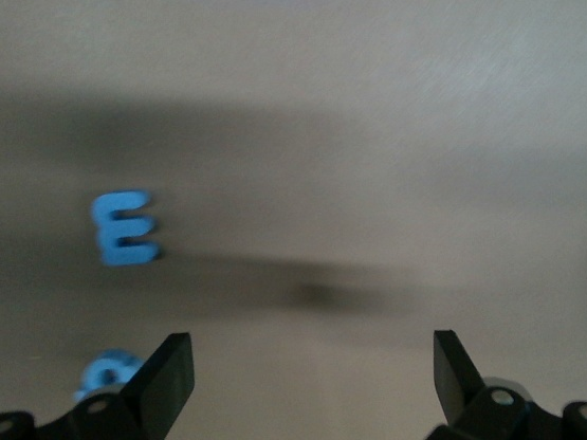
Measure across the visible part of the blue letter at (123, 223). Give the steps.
Physical size ≈ 3.6 cm
Endpoints: (118, 192), (131, 263)
Size in the image = √((131 − 118)² + (263 − 192)²) = 72 px
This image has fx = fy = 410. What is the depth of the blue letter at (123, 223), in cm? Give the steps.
Depth = focal length × physical size ÷ size in the image = 410 × 3.6 ÷ 72 = 20.5 cm
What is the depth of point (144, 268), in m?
0.21
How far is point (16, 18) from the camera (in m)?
0.18
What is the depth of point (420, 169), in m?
0.21
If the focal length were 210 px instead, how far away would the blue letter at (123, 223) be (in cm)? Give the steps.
Depth = focal length × physical size ÷ size in the image = 210 × 3.6 ÷ 72 = 10.5 cm
